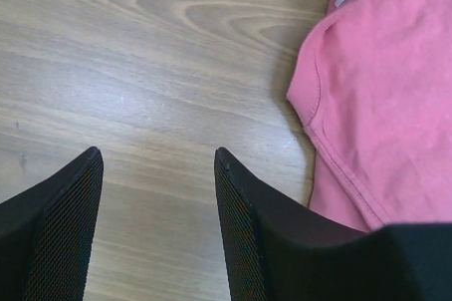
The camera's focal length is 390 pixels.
Which way should I jog the tool to line it up with the pink cloth located at x=387, y=94, left or right? Reply in plain English.
=> The pink cloth located at x=387, y=94? right.
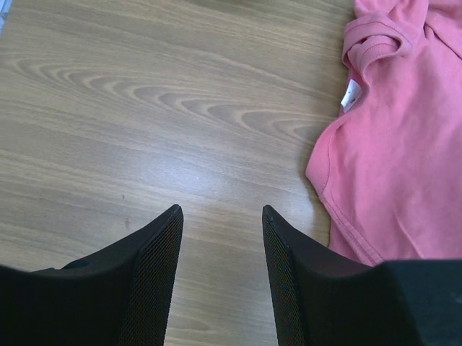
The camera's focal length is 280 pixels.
Which way should I jog the tool to line it up with the pink cloth located at x=384, y=169, left or right? Reply in plain English.
=> The pink cloth located at x=384, y=169? right.
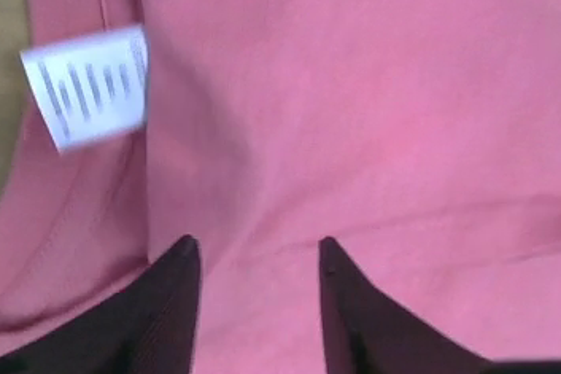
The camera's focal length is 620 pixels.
Which way should I jog the tool to line it up with the pink fabric located at x=460, y=21, left or right? Reply in plain English.
=> The pink fabric located at x=460, y=21? right.
